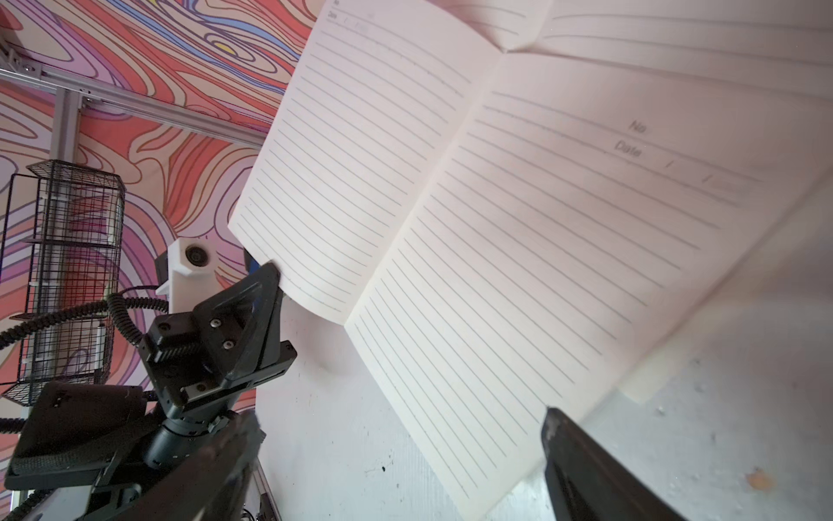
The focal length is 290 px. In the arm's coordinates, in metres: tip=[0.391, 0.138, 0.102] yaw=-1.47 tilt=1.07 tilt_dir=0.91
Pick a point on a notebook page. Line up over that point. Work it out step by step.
Notebook page: pixel (496, 203)
Where the gripper would land: (548, 389)
Offset right in the image: about -0.020 m
Offset up in the image: about 0.099 m
Image right, in the arm's axes = (cos(yaw), sin(yaw)) = (cos(-1.47), sin(-1.47)) = (0.101, -0.995)
Image up, in the arm's axes = (-sin(yaw), cos(yaw)) = (0.995, 0.101)
Move = offset right * image right + offset up * image up = -0.020 * (0.101, -0.995) + 0.099 * (0.995, 0.101) = (0.096, 0.030) m
Target = tip + move = (0.391, 0.138) + (0.096, 0.030) = (0.487, 0.168) m
Distance to move = sqrt(0.096^2 + 0.030^2) = 0.101 m
Already lined up (within 0.02 m)? 0.101 >= 0.02, so no
